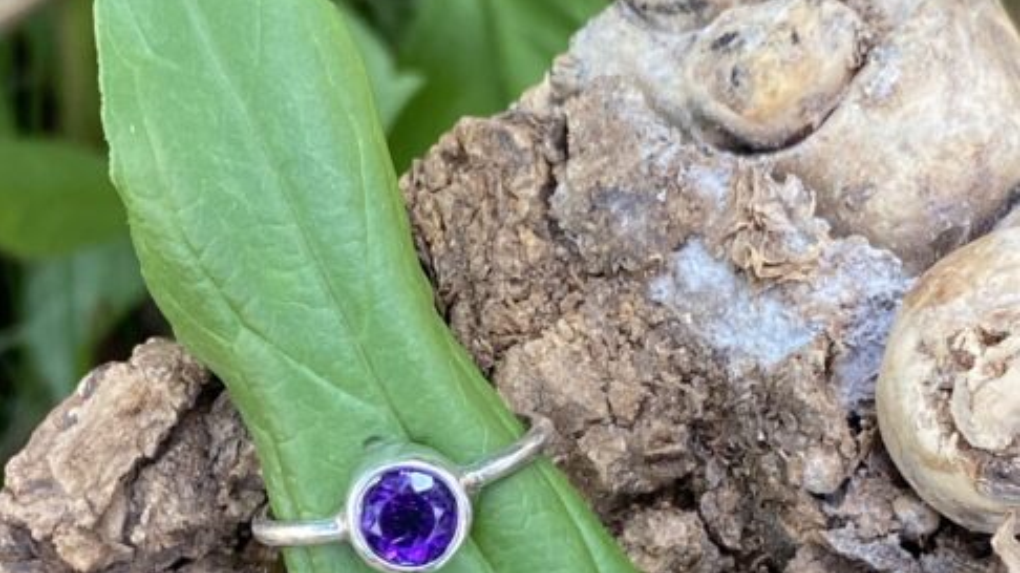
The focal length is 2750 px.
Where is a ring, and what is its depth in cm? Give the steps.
Location: (408, 506)
Endpoints: (263, 544), (546, 443)
Apparent size = sqrt((546 - 263)**2 + (544 - 443)**2) = 300 px
Actual size ~ 1.9 cm
Depth = focal length * actual size / apparent size = 2750 * 1.9 / 300 = 17.4 cm
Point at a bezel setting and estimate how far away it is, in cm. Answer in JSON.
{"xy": [389, 471], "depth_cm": 17.7}
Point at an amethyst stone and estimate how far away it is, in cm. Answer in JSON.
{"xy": [410, 517], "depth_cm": 17.5}
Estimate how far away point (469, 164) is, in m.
0.199
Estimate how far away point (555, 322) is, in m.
0.196
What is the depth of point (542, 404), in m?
0.194
